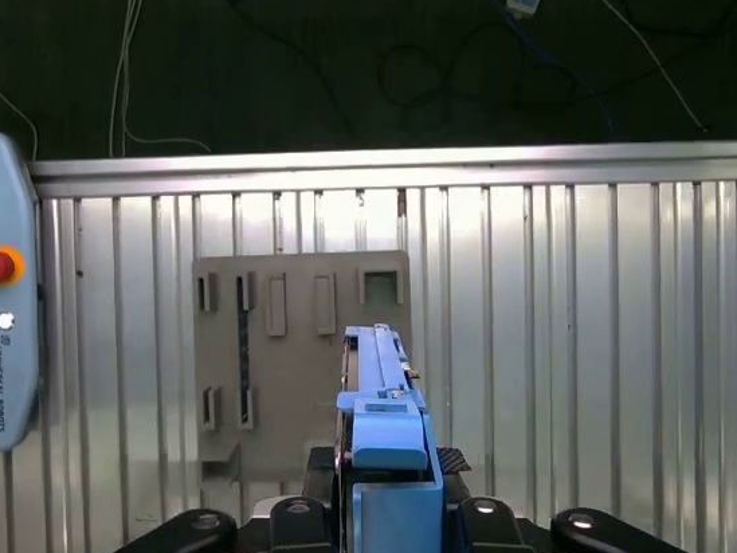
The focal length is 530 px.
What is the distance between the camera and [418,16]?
131.4cm

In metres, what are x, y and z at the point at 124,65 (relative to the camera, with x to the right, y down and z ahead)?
(-0.640, -0.554, 1.351)

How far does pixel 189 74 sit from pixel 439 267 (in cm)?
111.1

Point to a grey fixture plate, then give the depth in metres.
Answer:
(302, 341), 0.503 metres

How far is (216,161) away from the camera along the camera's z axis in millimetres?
508

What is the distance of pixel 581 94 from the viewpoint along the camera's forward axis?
1.316 metres

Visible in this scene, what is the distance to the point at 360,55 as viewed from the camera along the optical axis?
1324mm

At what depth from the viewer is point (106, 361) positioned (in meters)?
0.515

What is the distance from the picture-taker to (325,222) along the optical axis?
511 mm

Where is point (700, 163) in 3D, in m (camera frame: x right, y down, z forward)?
(0.311, -0.107, 0.506)

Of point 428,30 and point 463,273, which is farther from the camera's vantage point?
point 428,30

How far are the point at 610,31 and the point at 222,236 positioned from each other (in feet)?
3.996

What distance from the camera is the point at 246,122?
1343 mm

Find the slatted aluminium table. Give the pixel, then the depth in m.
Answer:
[591,341], 0.513 m

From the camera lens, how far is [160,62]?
1.346m

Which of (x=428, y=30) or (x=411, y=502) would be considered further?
(x=428, y=30)

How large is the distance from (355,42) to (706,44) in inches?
33.77

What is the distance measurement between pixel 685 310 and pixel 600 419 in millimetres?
130

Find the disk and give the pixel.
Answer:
[384, 388]
